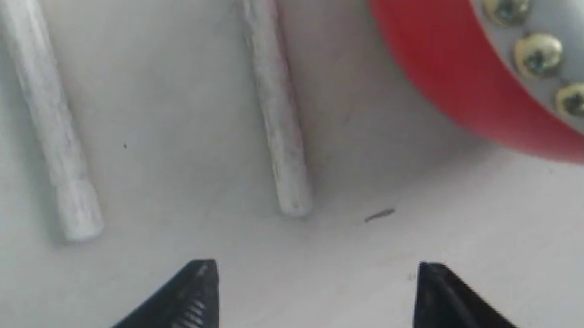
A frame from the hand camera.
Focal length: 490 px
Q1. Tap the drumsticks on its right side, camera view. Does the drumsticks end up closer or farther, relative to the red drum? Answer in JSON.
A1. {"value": "farther"}

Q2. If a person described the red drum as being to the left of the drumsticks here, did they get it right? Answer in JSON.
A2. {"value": "no"}

